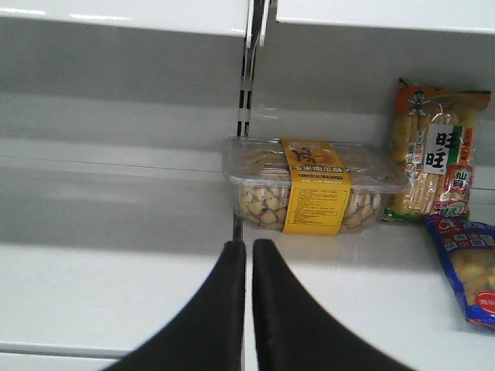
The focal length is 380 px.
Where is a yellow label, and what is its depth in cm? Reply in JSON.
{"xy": [313, 186], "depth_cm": 46.4}
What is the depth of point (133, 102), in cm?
58.6
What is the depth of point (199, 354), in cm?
6.3
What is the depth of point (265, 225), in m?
0.51
